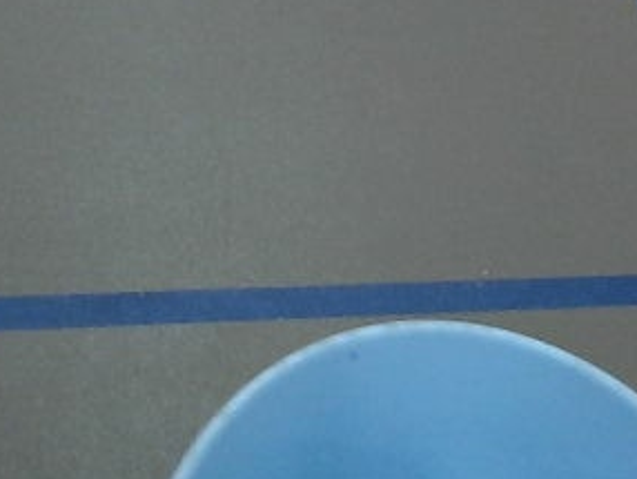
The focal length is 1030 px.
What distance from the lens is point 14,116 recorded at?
11.43 inches

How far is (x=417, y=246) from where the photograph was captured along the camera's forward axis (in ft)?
0.89

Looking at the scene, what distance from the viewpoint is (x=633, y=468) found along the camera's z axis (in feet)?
0.49

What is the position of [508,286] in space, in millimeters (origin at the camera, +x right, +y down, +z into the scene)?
(49, 12, 266)

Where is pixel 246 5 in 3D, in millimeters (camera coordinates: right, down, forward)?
(-24, -78, 339)

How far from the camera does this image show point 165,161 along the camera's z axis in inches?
11.18

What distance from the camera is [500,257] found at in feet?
0.90

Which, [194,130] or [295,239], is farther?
[194,130]

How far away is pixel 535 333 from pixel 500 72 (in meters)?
0.10

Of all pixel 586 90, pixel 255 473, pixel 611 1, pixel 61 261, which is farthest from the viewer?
pixel 611 1

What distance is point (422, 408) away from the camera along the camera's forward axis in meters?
0.16

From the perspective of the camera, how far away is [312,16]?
33.9 cm

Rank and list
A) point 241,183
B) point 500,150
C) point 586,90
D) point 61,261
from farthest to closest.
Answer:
1. point 586,90
2. point 500,150
3. point 241,183
4. point 61,261

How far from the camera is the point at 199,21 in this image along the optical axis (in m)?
0.33

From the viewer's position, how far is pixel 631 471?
0.492 feet

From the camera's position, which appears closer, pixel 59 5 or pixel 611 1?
pixel 59 5

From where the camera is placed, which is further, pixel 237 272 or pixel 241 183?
pixel 241 183

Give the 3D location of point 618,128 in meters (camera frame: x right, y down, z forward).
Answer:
(0.092, -0.034, 0.315)

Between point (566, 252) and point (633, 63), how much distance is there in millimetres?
97

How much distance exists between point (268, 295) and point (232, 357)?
0.070 ft

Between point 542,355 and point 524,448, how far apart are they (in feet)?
0.06

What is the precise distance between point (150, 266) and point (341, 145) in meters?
0.07

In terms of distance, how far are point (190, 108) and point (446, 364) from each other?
16.4cm
